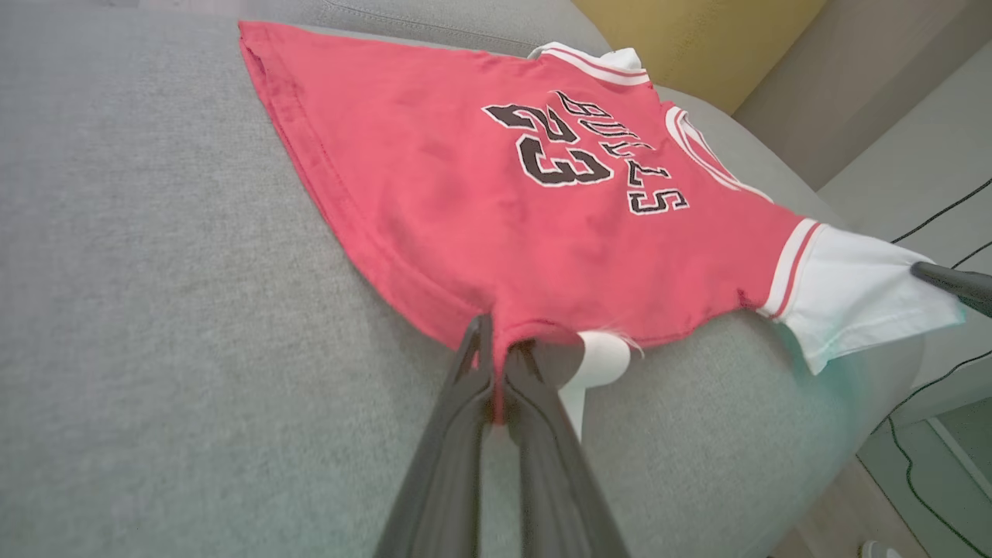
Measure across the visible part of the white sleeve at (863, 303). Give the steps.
Real size ≈ 8.8 cm
Edges: (838, 229), (878, 344)
Size in pixels = √((878 - 838)² + (344 - 229)²) = 122 px
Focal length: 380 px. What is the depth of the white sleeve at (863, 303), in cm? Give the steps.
Depth = focal length · real size / size in pixels = 380 · 8.8 / 122 = 27.4 cm
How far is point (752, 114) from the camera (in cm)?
83.0
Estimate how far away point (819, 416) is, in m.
0.256
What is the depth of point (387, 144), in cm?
21.2
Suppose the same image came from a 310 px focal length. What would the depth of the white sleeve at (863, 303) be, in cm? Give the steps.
Depth = focal length · real size / size in pixels = 310 · 8.8 / 122 = 22.4 cm
